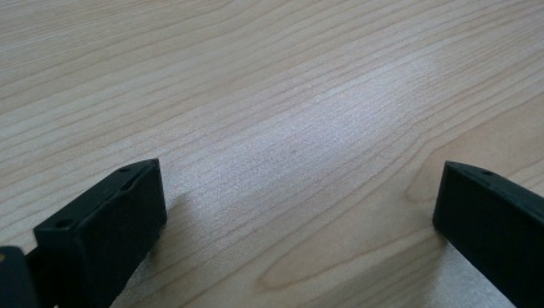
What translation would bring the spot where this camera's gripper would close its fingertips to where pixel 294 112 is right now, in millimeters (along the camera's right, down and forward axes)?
(0, -25, 3)

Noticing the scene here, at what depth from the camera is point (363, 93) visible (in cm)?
12.1

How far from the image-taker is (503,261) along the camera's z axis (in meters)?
0.064

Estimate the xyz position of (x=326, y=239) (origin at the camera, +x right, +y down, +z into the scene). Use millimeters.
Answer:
(18, 29, 94)

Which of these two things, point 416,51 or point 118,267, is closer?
point 118,267

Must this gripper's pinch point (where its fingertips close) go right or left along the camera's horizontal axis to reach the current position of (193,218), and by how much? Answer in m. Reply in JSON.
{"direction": "left", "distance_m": 0.037}

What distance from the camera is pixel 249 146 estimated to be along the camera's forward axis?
11.0 centimetres

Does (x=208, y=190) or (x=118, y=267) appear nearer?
(x=118, y=267)

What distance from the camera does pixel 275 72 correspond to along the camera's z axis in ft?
0.415

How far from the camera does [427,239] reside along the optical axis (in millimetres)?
94

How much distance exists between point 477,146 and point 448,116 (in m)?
0.017

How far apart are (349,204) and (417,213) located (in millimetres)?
24

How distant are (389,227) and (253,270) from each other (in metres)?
0.048

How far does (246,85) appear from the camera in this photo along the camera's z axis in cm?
12.3

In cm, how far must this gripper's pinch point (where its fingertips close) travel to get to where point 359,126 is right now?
3.2

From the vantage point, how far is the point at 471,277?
0.089 meters

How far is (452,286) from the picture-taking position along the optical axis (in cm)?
8.8

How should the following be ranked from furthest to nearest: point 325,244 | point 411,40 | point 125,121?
point 411,40, point 125,121, point 325,244

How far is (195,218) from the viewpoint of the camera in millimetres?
97

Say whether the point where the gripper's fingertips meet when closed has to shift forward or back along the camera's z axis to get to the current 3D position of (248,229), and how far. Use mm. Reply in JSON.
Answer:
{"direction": "back", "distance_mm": 18}

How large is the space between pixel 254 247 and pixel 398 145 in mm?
68

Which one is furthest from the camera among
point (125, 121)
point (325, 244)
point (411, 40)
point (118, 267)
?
point (411, 40)

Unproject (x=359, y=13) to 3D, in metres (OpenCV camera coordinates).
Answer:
(0.046, -0.074, 0.145)

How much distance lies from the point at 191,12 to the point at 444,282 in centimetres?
16.1

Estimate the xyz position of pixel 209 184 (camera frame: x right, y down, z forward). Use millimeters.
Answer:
(-23, 11, 103)

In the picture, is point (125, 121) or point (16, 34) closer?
point (125, 121)

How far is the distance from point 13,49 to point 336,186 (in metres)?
0.163
